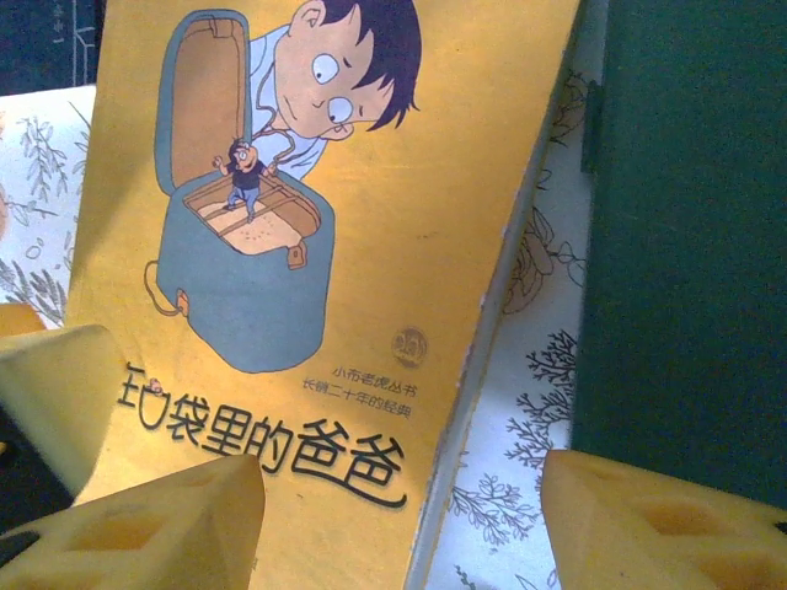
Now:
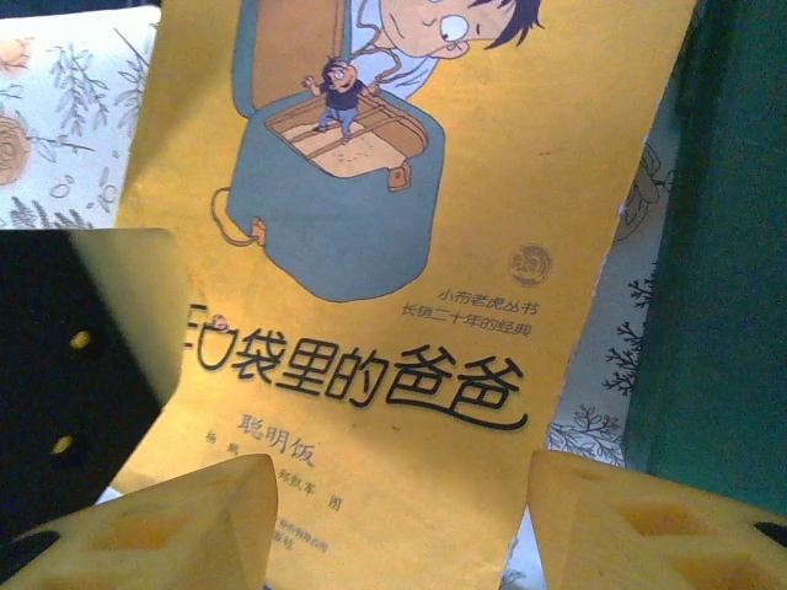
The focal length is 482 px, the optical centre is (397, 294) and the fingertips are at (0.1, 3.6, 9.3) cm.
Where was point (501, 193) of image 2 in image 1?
[384, 275]
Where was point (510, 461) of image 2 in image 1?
[394, 538]
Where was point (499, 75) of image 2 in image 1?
[381, 157]
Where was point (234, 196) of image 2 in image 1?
[161, 268]
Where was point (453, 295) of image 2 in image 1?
[345, 372]
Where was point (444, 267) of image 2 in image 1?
[337, 344]
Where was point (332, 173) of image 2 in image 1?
[240, 250]
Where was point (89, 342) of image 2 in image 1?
out of view
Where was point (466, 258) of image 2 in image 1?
[356, 337]
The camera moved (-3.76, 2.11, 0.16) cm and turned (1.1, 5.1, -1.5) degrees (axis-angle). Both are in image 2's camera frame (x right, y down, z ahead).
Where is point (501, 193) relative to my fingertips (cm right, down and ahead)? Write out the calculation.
In image 1: (384, 275)
Lens distortion: small
With the camera's turn undone = (384, 275) rotated by (-1.1, -5.1, 1.5) degrees = (341, 283)
Disparity in x = 341 − 501 = -160 px
Pixels from centre = 341 − 397 = -56 px
Depth = (focal length × move right − pixels from centre × move ahead) ÷ disparity = (482 × (-3.76) − (-56) × 0.16) ÷ (-160) = (-1812.32 − (-8.96)) ÷ (-160) = -1803.36 ÷ (-160) = 11.3 cm
Right of the camera = (x − centre x) × depth ÷ focal length = (501 − 397) × 11.3 ÷ 482 = 2.4 cm
Down from the camera = (y − centre y) × depth ÷ focal length = (193 − 294) × 11.3 ÷ 482 = -2.4 cm
Offset = (right, down, depth) − fingertips = (2.4, -2.4, 11.3) − (0.1, 3.6, 9.3) = (2.3, -6.0, 2.0) cm
If I closed now, would that point be between the fingertips? no
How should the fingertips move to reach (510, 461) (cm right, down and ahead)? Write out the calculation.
In image 1: (394, 538)
Lens distortion: small
With the camera's turn undone = (394, 538) rotated by (-1.1, -5.1, 1.5) degrees = (344, 550)
Disparity in x = 344 − 510 = -166 px
Pixels from centre = 344 − 397 = -53 px
Depth = (focal length × move right − pixels from centre × move ahead) ÷ disparity = (482 × (-3.76) − (-53) × 0.16) ÷ (-166) = (-1812.32 − (-8.48)) ÷ (-166) = -1803.84 ÷ (-166) = 10.9 cm
Right of the camera = (x − centre x) × depth ÷ focal length = (510 − 397) × 10.9 ÷ 482 = 2.6 cm
Down from the camera = (y − centre y) × depth ÷ focal length = (461 − 294) × 10.9 ÷ 482 = 3.8 cm
Offset = (right, down, depth) − fingertips = (2.6, 3.8, 10.9) − (0.1, 3.6, 9.3) = (2.5, 0.2, 1.6) cm
If I closed now, would that point be between the fingertips? maybe
